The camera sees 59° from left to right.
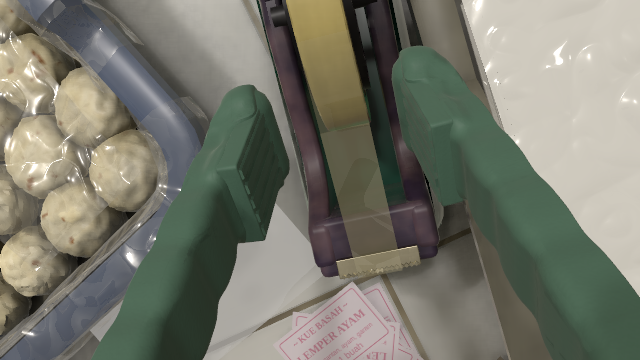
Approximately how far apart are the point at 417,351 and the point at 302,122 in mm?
157

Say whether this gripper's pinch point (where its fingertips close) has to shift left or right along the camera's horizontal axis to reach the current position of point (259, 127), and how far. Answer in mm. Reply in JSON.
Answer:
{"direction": "left", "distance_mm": 22}

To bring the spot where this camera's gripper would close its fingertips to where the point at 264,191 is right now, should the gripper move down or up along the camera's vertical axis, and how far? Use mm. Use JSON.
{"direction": "down", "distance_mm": 23}

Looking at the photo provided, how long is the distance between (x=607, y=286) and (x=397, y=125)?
0.574ft

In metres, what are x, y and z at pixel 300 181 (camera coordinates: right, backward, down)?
(-0.011, -0.322, 0.001)

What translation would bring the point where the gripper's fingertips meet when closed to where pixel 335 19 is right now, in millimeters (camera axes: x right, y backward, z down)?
(0, -14, -34)

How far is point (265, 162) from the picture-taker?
16.1 cm

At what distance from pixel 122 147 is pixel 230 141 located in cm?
13.6

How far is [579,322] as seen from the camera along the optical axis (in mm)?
85

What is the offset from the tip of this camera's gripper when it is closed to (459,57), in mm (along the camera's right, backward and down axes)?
(47, -41, -27)

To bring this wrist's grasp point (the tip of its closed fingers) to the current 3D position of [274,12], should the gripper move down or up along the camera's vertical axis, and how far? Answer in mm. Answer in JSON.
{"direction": "up", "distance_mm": 50}

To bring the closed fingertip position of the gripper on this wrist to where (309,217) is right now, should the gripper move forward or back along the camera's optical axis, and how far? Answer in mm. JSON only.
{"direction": "forward", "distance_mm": 69}

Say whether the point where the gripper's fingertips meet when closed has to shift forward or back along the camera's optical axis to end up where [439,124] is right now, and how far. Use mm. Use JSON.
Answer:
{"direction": "back", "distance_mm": 41}

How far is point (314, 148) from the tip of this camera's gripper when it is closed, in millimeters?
88

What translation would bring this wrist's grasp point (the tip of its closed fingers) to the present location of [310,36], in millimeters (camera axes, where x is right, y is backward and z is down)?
(-9, -17, -29)

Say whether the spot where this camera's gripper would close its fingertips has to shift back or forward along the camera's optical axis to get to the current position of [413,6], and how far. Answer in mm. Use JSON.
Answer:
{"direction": "forward", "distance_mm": 42}

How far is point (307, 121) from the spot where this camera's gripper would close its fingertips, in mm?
82

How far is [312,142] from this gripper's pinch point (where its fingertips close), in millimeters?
86

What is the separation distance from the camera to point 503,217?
0.108m

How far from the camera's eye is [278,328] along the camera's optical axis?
335mm
